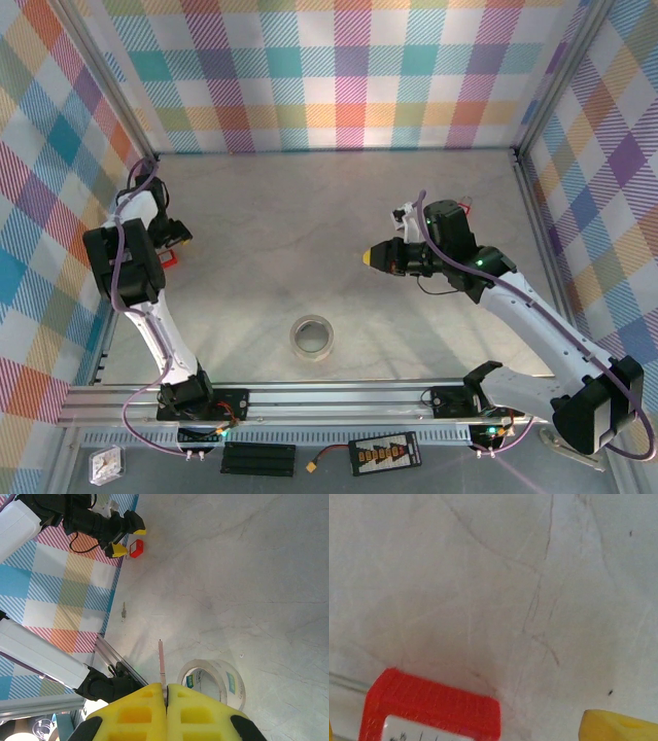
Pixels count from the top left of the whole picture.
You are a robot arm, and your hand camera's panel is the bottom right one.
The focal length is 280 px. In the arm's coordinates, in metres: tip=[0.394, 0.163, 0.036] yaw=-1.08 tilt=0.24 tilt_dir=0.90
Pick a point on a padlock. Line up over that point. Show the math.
Padlock: at (428, 733)
Where the gripper would land: (455, 724)
Gap right in the image ≈ -0.010 m
Gap up in the image ≈ -0.004 m
Image right, in the arm's axes = (cos(yaw), sin(yaw)) = (cos(-1.08), sin(-1.08)) = (0.471, -0.882)
Image up, in the arm's axes = (-sin(yaw), cos(yaw)) = (0.882, 0.471)
Move = gap right × image right + gap up × image up = -0.010 × (0.471, -0.882) + (-0.004) × (0.882, 0.471) = (-0.008, 0.007) m
New position = tip + move = (0.394, 0.163) + (-0.008, 0.007) = (0.386, 0.170) m
Distance to move = √((-0.008)² + 0.007²) = 0.011 m
Already lined up (within 0.02 m)? 0.011 < 0.02, so yes
